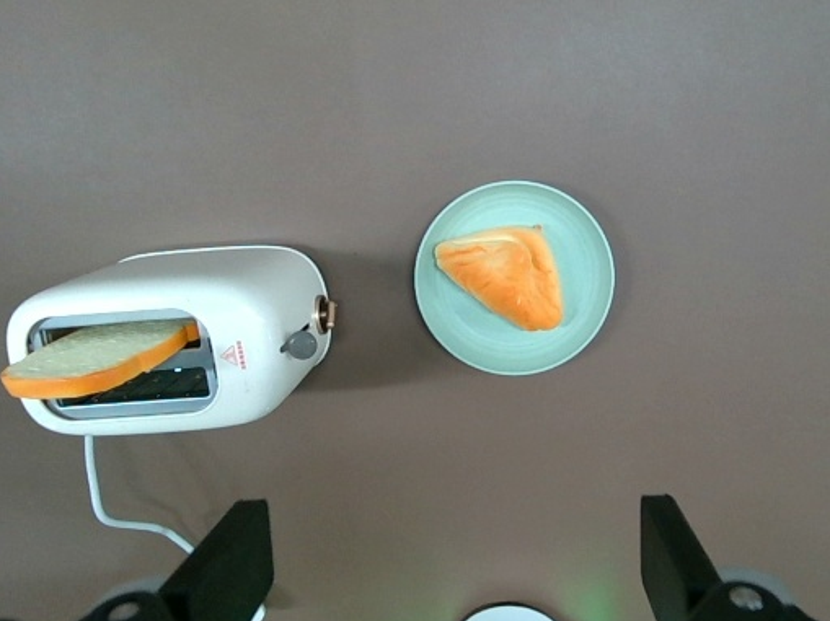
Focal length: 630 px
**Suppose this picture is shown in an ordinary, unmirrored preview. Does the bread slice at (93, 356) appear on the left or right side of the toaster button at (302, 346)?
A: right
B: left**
B

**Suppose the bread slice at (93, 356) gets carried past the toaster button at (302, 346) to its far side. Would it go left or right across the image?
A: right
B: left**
A

